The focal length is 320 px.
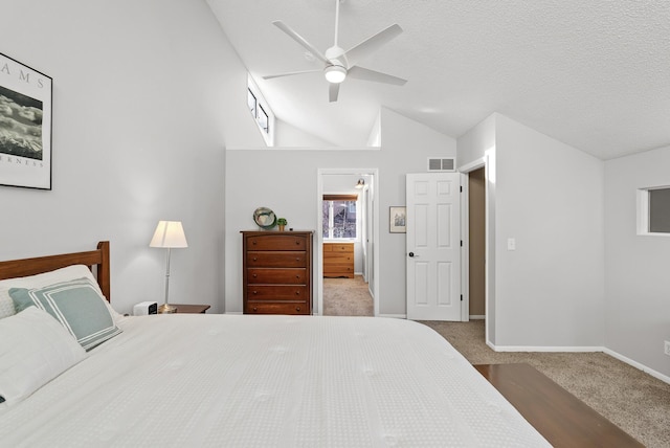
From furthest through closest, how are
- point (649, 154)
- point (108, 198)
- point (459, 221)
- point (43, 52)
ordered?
1. point (459, 221)
2. point (649, 154)
3. point (108, 198)
4. point (43, 52)

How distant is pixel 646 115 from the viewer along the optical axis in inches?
95.7

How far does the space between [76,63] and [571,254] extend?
4.45 m

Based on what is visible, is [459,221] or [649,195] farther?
[459,221]

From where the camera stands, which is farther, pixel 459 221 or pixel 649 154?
pixel 459 221

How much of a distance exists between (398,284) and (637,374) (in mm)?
2520

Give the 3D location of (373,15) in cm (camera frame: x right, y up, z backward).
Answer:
(33, 182, -281)

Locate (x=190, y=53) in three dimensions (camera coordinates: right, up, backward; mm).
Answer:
(-1496, 1755, -3332)

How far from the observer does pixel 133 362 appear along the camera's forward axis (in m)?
1.29

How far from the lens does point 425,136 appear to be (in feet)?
15.2

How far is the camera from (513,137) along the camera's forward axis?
339cm

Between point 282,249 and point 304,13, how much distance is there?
8.49 ft

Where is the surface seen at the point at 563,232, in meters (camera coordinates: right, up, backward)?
(2.38, -0.09, -3.37)

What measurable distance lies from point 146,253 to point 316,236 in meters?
2.29

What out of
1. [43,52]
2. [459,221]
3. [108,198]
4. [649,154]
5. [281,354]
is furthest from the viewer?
[459,221]

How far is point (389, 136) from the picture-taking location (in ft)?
15.1

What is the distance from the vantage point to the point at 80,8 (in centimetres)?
197

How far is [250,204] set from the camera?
455cm

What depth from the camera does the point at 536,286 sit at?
338 cm

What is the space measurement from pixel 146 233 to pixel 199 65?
6.65 feet

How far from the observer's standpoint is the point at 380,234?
4605mm

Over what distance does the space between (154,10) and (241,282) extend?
10.4 feet

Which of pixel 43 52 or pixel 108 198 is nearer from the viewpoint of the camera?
pixel 43 52
